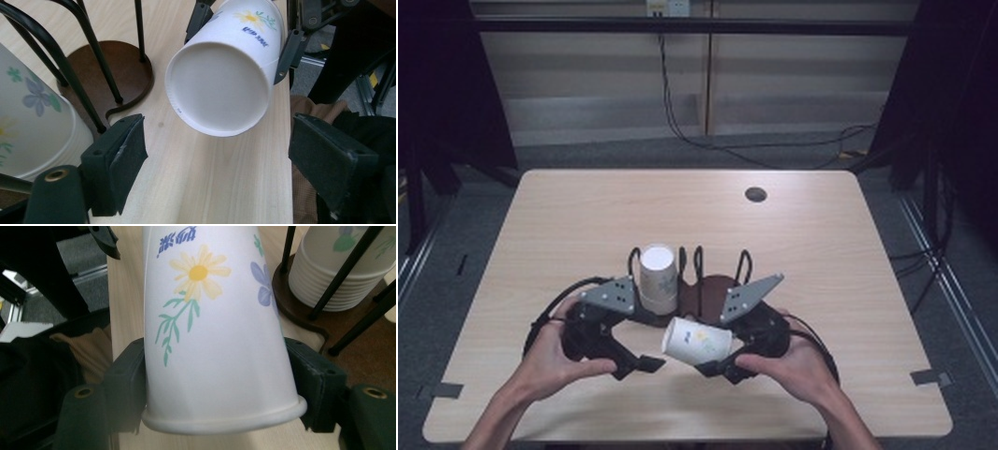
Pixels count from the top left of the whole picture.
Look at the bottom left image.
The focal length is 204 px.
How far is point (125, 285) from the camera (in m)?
0.261
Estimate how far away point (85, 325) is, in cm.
43.2
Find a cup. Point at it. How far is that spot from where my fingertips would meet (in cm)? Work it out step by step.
Where the fingertips would meet: at (213, 349), depth ≈ 11.2 cm
Cup: at (215, 328), depth ≈ 5.4 cm
Ahead = object depth - fingertip depth = 5.4 - 11.2 = -5.8 cm
Right of the fingertips ≈ -0.4 cm
Down from the fingertips ≈ -0.9 cm
Straight-line distance = √(ahead² + right² + down²) = √((-5.8)² + (-0.4)² + (-0.9)²) = 5.9 cm
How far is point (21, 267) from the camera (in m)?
0.351
